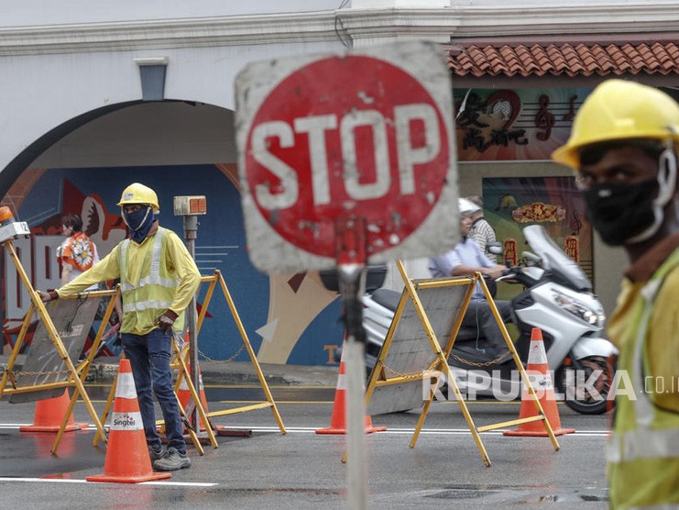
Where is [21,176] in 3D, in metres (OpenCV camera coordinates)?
(-4.54, -1.12, 19.71)

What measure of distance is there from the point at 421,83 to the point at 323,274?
1414 centimetres

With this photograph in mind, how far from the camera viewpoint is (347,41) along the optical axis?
17.2 m

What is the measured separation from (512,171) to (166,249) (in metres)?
8.73

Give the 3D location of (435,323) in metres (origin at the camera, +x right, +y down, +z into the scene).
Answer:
(0.69, 0.49, 9.92)

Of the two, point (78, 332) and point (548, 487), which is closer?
point (548, 487)

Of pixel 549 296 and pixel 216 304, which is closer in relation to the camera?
pixel 549 296

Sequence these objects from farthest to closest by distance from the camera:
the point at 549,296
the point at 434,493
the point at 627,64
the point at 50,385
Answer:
1. the point at 627,64
2. the point at 549,296
3. the point at 50,385
4. the point at 434,493

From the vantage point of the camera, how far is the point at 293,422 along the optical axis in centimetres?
1216

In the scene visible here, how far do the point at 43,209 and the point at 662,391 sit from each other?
17423 millimetres

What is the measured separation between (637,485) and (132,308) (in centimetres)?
689

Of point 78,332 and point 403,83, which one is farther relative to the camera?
point 78,332

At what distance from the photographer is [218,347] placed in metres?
18.8

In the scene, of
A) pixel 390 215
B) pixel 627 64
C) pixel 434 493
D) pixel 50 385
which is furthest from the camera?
pixel 627 64

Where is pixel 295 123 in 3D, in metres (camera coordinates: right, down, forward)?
(-0.12, -0.37, 3.85)

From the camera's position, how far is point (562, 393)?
12.1 meters

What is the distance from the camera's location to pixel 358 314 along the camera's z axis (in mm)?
3840

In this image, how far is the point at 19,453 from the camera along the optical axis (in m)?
10.5

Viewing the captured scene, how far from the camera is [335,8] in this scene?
17.3 m

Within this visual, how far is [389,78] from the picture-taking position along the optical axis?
12.5ft

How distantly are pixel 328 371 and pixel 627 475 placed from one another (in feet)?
46.3

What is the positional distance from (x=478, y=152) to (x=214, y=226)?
376 cm

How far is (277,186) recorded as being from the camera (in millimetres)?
3843
